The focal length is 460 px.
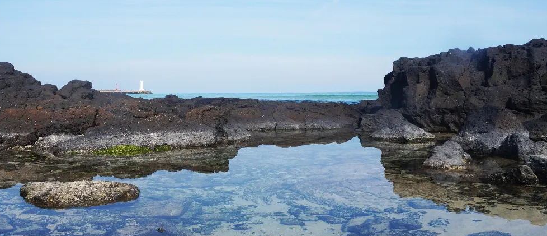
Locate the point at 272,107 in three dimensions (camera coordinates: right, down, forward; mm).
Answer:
(-78, -569, 24682)

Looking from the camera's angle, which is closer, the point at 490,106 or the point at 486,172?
the point at 486,172

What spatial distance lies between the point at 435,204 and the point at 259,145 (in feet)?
30.8

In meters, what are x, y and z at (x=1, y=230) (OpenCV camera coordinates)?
(-3.71, 1.53, 6.18)

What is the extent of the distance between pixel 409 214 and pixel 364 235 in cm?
127

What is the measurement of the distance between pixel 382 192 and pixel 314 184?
4.81 ft

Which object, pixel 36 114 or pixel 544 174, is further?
pixel 36 114

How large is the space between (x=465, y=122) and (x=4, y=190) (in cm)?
1351

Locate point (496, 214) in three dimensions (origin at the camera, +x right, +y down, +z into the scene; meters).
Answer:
(3.37, 1.46, 7.02)

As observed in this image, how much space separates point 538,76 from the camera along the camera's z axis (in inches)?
691

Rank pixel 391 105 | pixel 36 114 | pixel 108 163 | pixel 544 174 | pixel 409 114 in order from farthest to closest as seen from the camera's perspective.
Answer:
1. pixel 391 105
2. pixel 409 114
3. pixel 36 114
4. pixel 108 163
5. pixel 544 174

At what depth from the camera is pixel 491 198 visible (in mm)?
8046

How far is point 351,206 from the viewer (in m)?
7.68

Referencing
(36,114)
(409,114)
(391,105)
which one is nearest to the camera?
(36,114)

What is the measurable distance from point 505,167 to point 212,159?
751 centimetres

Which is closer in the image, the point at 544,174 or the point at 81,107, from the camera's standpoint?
the point at 544,174

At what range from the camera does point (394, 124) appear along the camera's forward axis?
721 inches

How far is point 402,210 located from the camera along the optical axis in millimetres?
7332

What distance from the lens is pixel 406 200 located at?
799 centimetres

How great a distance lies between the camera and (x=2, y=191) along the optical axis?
8.39m

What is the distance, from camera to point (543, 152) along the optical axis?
11988mm

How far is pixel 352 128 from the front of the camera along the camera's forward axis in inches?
924

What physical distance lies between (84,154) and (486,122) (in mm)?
12450
